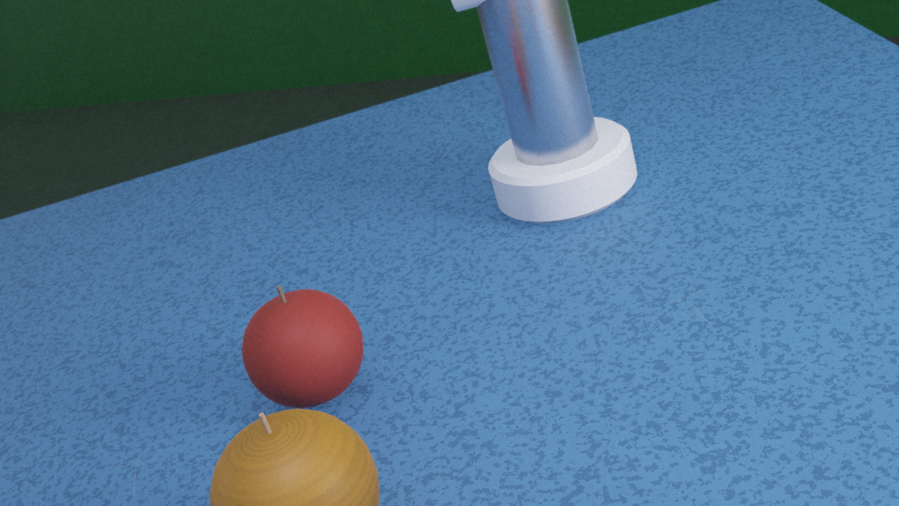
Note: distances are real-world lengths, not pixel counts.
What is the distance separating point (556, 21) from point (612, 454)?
0.295 meters

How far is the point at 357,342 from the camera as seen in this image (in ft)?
1.944

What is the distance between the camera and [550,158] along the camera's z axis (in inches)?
28.10

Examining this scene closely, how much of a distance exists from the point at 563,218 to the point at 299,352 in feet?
0.731

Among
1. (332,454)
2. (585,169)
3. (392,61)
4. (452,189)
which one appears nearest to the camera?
(332,454)

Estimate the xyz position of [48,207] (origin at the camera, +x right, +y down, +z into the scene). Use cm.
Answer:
(-38.0, -4.3, 102.1)

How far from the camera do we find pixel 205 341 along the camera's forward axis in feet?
2.322

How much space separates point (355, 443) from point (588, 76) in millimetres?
541

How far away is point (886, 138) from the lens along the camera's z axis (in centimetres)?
69.7

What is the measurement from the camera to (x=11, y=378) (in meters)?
0.737

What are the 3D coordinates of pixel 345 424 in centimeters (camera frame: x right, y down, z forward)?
(-4.7, 7.8, 49.0)

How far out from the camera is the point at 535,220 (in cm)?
71.9

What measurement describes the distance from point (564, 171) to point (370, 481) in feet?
0.968

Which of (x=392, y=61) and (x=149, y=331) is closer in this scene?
(x=149, y=331)

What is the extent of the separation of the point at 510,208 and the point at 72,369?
314 millimetres

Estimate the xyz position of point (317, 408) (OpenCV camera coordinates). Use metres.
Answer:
(-0.074, 0.087, 0.604)

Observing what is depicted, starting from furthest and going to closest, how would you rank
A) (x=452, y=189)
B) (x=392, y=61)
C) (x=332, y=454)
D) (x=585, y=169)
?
(x=392, y=61) > (x=452, y=189) > (x=585, y=169) > (x=332, y=454)

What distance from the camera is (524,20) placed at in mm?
668

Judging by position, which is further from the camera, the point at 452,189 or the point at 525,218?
the point at 452,189

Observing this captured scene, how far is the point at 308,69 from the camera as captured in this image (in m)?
3.236

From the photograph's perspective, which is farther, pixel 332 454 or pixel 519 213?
pixel 519 213

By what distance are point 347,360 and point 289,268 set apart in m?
0.200

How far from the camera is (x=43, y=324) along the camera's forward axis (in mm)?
798
